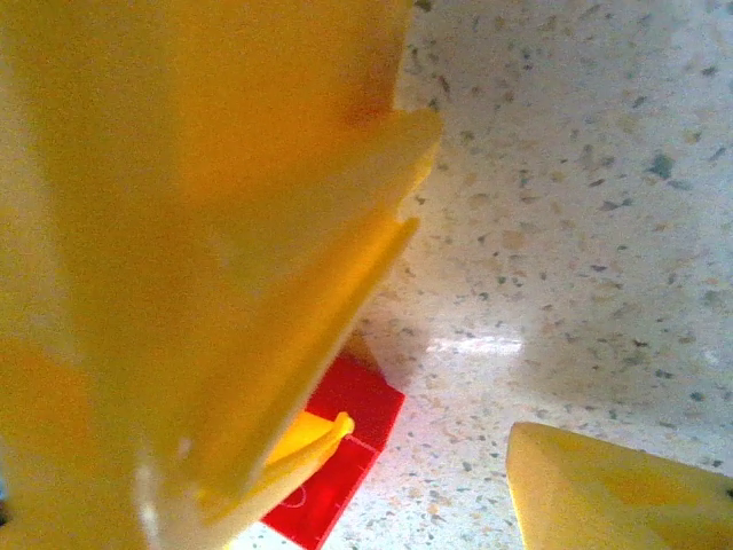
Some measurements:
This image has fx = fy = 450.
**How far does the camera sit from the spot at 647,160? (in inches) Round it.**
about 3 inches

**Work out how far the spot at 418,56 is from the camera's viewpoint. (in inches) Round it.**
about 3 inches

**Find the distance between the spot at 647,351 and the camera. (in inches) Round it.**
about 3 inches

